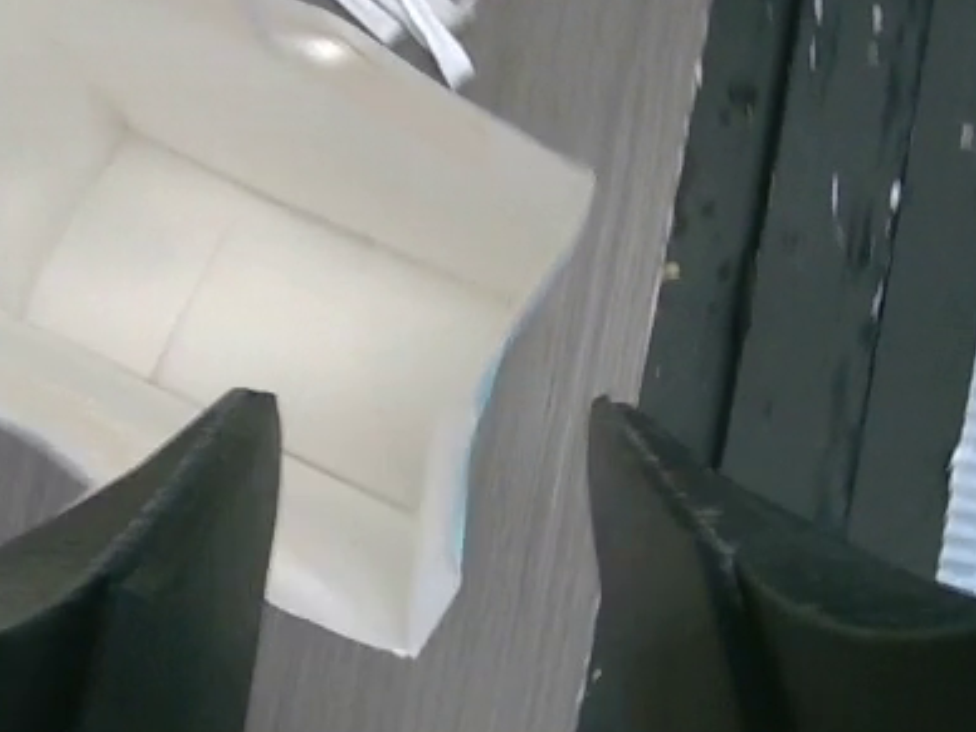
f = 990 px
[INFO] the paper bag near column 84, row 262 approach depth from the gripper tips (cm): 25
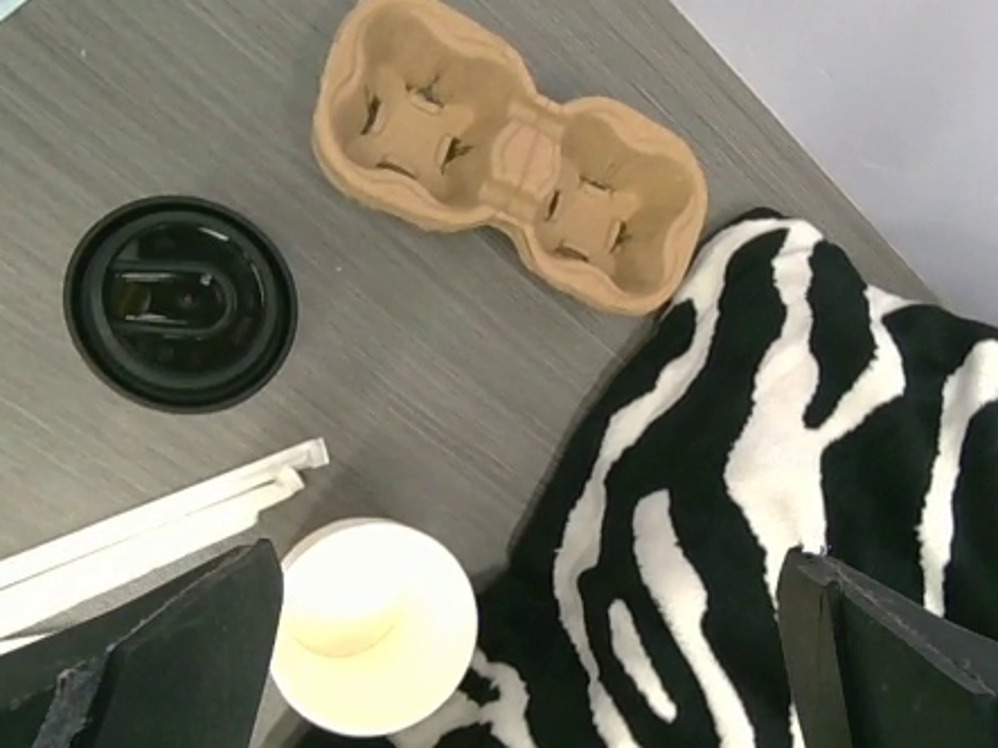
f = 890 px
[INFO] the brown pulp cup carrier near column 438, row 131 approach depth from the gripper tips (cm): 36
